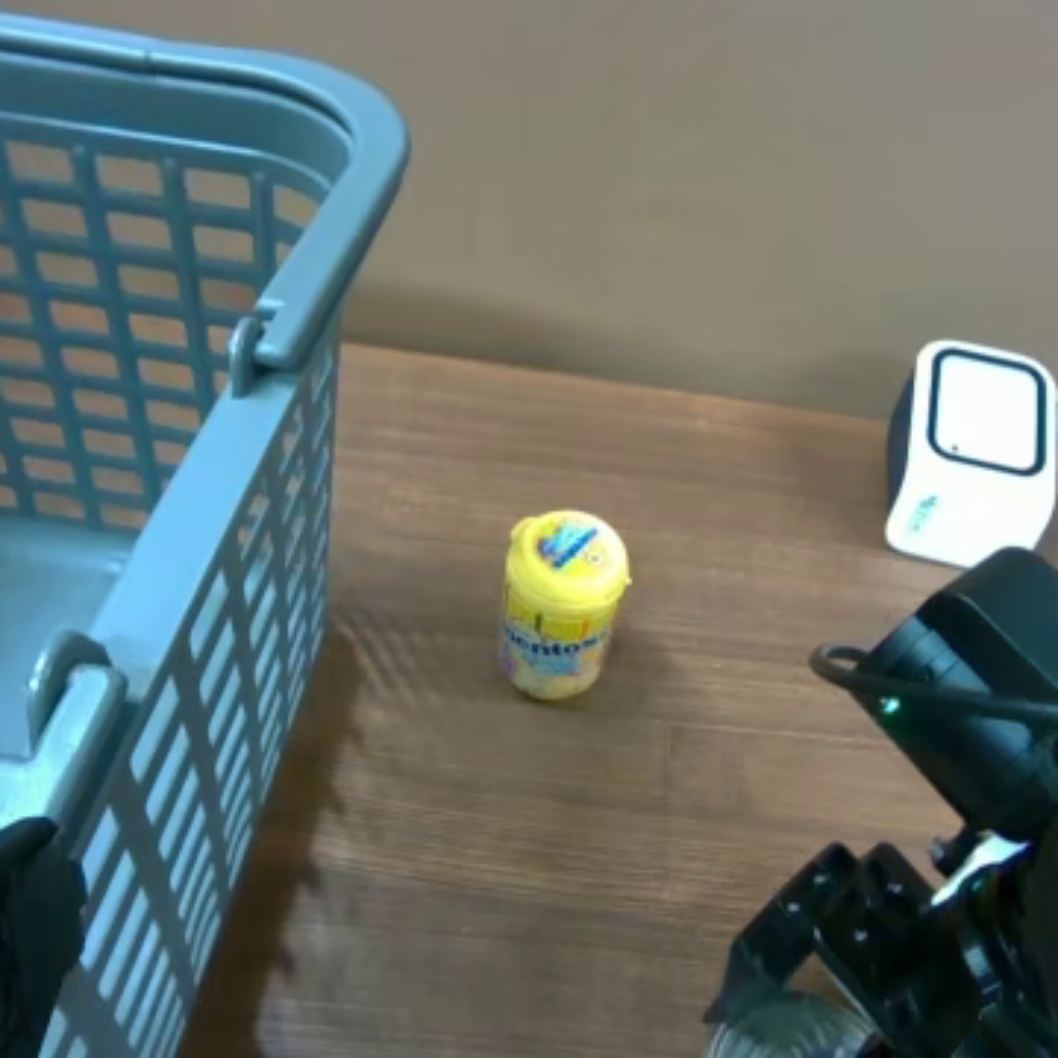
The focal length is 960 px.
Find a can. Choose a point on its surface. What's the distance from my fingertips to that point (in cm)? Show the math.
Where the fingertips would meet: pixel (546, 868), depth ~ 9.5 cm
Can: pixel (565, 571), depth ~ 43.4 cm
Ahead = object depth - fingertip depth = 43.4 - 9.5 = 33.9 cm
Right of the fingertips ~ 0.5 cm
Down from the fingertips ~ -1.5 cm
Total distance = sqrt(ahead**2 + right**2 + down**2) = sqrt(33.9**2 + 0.5**2 + (-1.5)**2) = 33.9 cm
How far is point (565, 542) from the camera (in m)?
0.444
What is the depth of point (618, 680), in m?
0.509
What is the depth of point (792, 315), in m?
0.651
